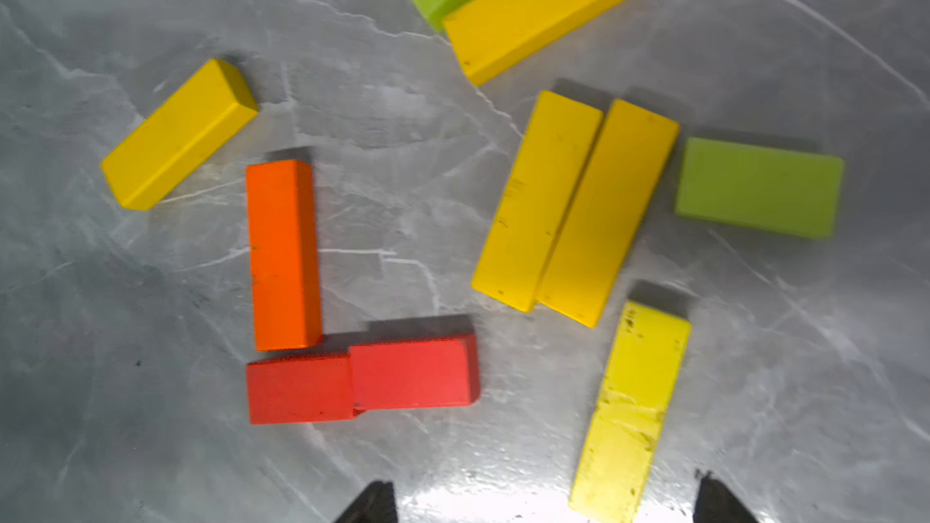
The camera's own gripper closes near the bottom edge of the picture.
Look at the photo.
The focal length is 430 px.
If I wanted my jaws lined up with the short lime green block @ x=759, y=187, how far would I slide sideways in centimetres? 9.3 centimeters to the right
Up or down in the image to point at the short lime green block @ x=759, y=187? up
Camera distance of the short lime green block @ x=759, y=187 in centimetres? 17.8 centimeters
